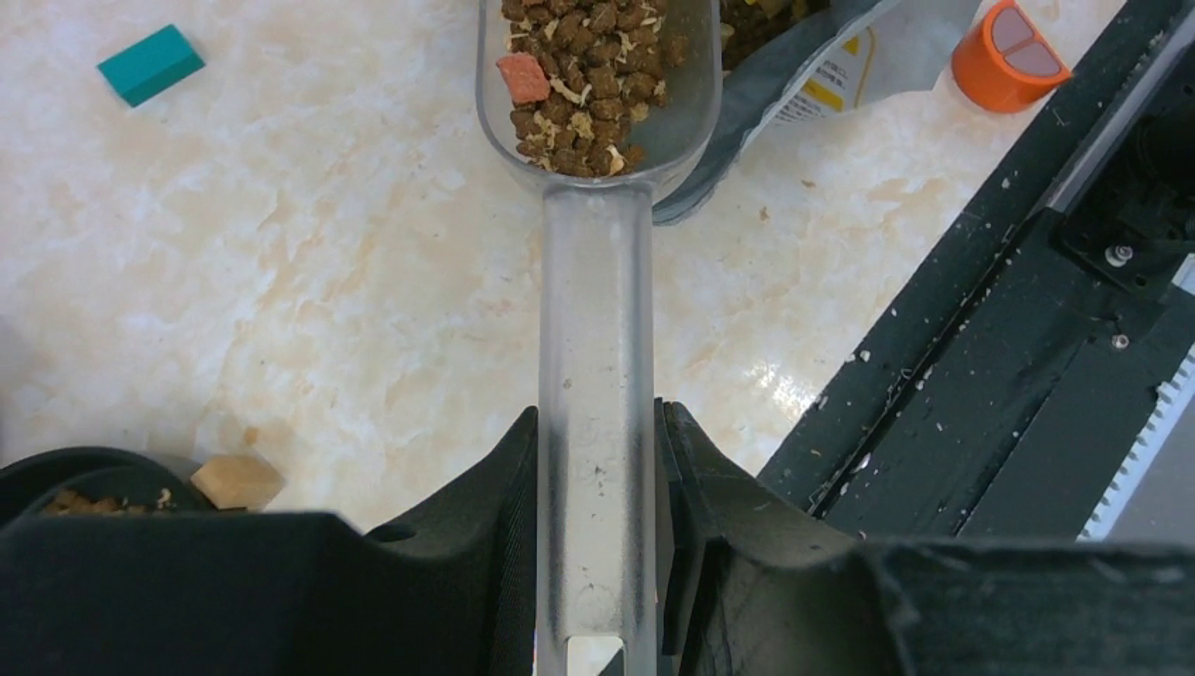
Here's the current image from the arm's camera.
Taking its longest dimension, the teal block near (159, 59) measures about 4.9 cm.
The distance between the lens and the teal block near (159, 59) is 35.6 cm.
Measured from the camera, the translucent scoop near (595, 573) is 11.5 cm away.
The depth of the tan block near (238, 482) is 28.1 cm.
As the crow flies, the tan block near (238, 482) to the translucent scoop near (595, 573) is 23.8 cm.
